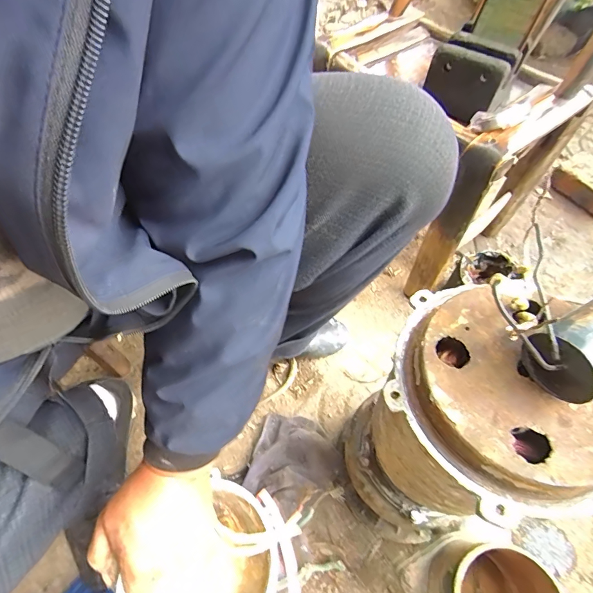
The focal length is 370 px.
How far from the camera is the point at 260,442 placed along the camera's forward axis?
22.23 inches

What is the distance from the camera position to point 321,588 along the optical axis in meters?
0.480

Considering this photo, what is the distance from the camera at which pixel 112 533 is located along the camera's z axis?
13.09 inches

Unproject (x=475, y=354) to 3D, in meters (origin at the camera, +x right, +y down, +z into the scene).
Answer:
(0.121, 0.039, 0.250)

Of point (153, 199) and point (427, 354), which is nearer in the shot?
point (153, 199)

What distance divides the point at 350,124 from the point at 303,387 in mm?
467

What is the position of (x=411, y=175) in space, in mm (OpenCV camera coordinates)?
(80, -85, 259)

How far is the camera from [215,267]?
228mm

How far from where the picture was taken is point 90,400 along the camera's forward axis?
1.589 feet

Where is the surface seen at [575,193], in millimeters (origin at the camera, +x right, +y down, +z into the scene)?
(665, -246, 883)

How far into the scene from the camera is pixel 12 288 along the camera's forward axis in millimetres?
182

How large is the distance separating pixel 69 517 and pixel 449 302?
47.5 centimetres

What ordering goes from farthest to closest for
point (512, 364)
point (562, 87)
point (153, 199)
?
point (562, 87) → point (512, 364) → point (153, 199)

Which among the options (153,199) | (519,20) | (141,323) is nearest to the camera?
(153,199)

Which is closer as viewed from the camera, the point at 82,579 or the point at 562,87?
the point at 82,579

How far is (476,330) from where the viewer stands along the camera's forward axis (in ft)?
0.855

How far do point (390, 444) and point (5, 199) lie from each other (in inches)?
12.44

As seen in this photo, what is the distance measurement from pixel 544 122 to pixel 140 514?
723mm

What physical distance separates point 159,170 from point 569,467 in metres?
0.282

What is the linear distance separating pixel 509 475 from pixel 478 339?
0.085 m

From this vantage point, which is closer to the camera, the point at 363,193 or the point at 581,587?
the point at 363,193

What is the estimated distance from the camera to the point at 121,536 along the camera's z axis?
328 millimetres

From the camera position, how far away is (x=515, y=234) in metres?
0.816
